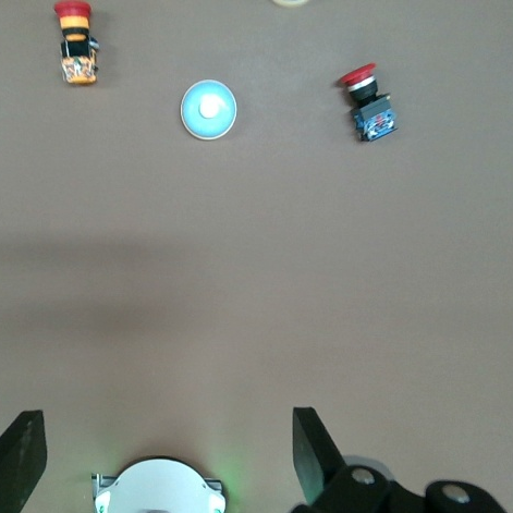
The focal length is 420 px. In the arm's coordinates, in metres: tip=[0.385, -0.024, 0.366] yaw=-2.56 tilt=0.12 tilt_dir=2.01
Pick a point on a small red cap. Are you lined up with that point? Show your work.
Small red cap: at (362, 73)
Going straight down, the gripper lands at: (189, 242)
Gap right in the picture ≈ 0.189 m
Gap up in the picture ≈ 0.188 m
Picture right, in the arm's axes = (cos(yaw), sin(yaw)) = (cos(-2.56), sin(-2.56)) = (-0.836, -0.549)
Picture up, in the arm's axes = (-sin(yaw), cos(yaw)) = (0.549, -0.836)
Move = gap right * picture right + gap up * picture up = 0.189 * (-0.836, -0.549) + 0.188 * (0.549, -0.836) = (-0.055, -0.261) m
Target = tip + move = (0.385, -0.024) + (-0.055, -0.261) = (0.330, -0.285) m
Length of the move = sqrt((-0.055)^2 + (-0.261)^2) = 0.267 m
Lined up (within 0.02 m)? 0.267 >= 0.02, so no
